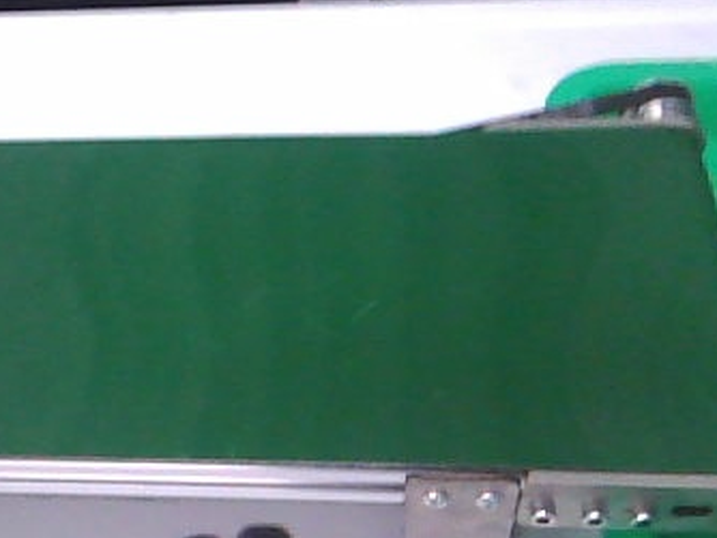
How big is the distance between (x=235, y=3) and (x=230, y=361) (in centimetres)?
30.2

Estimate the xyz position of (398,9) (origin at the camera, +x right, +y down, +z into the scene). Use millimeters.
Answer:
(20, -136, 571)

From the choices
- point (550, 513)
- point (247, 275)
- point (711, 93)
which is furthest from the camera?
point (711, 93)

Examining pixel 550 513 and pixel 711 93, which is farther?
pixel 711 93

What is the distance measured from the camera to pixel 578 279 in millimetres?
361

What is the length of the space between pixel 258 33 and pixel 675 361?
30.4cm

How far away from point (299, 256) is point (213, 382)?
0.06 m

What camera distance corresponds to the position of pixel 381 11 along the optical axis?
570 mm

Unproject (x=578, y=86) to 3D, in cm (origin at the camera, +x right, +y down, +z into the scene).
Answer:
(9.4, -7.8, 48.0)

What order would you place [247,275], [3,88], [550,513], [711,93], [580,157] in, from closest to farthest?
[550,513] → [247,275] → [580,157] → [711,93] → [3,88]

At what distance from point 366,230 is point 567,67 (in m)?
0.21

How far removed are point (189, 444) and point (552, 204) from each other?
0.507 feet

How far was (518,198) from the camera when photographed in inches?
15.14

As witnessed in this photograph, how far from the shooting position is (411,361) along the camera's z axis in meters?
0.34

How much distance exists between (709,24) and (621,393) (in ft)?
0.95

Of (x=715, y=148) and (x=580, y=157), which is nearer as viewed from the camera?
(x=580, y=157)

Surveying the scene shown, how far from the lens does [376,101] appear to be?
522 mm

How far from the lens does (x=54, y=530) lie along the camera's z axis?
1.222 feet

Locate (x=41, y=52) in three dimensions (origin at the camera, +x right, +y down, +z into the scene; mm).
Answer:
(-165, -114, 546)

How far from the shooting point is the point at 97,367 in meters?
0.34

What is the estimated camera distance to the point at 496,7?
571 mm

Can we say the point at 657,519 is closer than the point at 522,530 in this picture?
Yes

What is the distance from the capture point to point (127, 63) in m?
0.54
